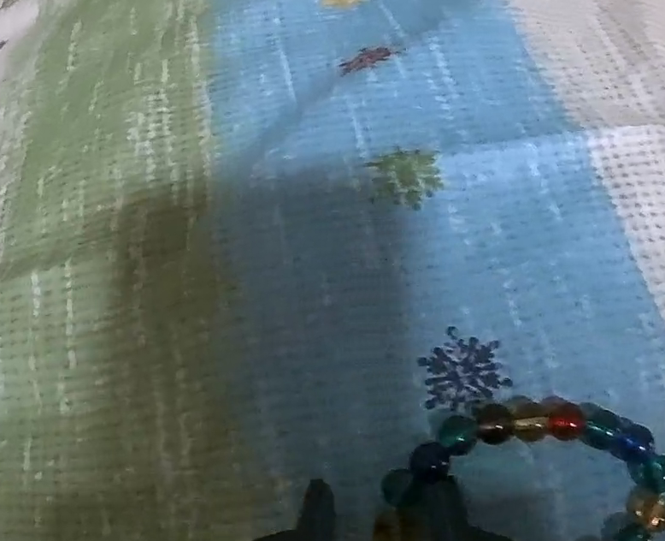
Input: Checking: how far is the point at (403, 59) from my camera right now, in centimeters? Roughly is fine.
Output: 17 centimeters
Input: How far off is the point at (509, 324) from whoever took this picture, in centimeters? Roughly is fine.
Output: 13 centimeters
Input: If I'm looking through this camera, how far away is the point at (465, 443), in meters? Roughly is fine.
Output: 0.11 meters
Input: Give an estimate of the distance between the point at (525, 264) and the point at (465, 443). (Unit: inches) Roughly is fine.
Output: 2 inches
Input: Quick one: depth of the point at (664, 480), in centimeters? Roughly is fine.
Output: 10 centimeters
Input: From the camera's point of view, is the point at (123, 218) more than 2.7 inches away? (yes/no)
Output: yes
